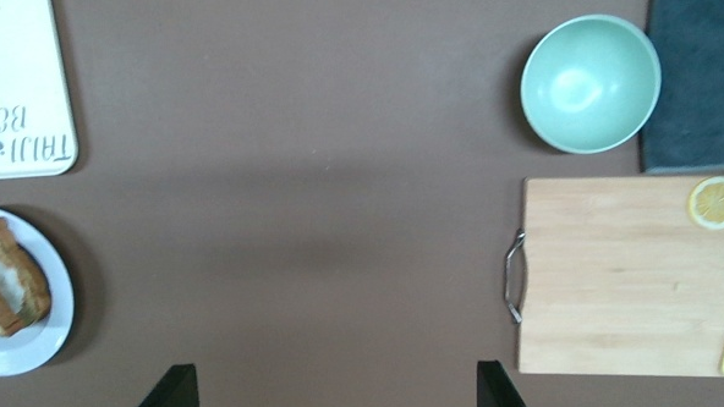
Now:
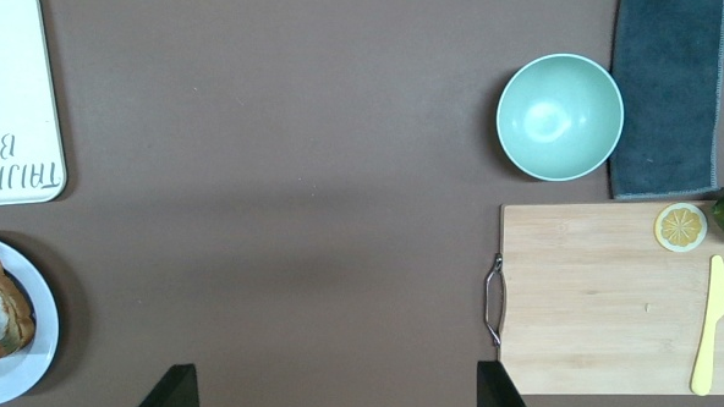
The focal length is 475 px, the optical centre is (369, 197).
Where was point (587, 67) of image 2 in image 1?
[621, 31]
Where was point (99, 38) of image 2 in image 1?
[106, 5]
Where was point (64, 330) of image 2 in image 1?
[79, 304]
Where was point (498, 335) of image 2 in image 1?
[518, 313]
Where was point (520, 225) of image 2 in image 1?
[544, 200]
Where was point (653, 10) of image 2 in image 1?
out of view
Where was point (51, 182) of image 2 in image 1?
[63, 155]
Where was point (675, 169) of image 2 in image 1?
[713, 141]
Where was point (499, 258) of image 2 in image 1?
[521, 234]
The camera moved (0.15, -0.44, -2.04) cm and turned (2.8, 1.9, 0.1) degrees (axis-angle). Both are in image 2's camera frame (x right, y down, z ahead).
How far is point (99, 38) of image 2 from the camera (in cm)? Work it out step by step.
Match in image 1: (106, 5)
Lens distortion: small
Corrected for the turn = (106, 5) rotated by (-2.8, -1.9, -0.1) degrees = (90, 29)
Parallax in x = 90 − 99 = -9 px, too small to triangulate
Estimated depth ≈ 55.7 cm
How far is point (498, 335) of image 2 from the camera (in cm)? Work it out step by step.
Match in image 1: (518, 313)
Lens distortion: small
Corrected for the turn = (518, 313) rotated by (-2.8, -1.9, -0.1) degrees = (503, 336)
Parallax in x = 503 − 498 = 5 px, too small to triangulate
Estimated depth ≈ 58.0 cm
